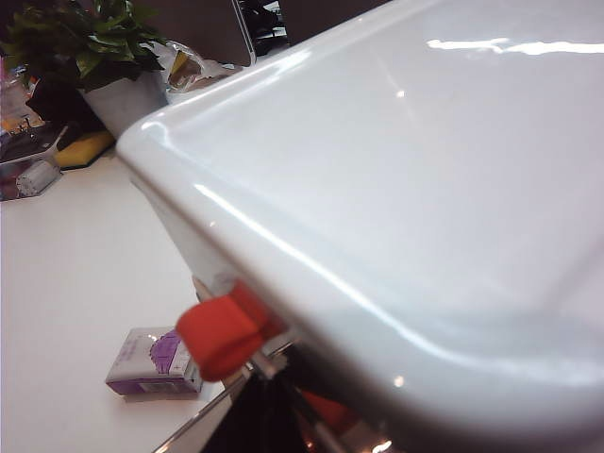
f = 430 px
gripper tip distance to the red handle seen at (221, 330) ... 2.1 centimetres
